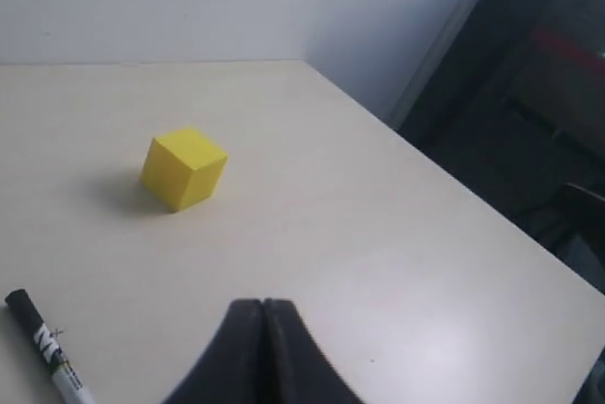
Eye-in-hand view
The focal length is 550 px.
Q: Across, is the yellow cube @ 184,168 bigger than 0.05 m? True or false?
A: true
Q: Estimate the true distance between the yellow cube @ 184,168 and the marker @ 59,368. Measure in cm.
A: 22.5 cm
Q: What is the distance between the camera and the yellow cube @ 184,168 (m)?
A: 0.542 m
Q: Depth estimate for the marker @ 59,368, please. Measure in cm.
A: 38.2 cm
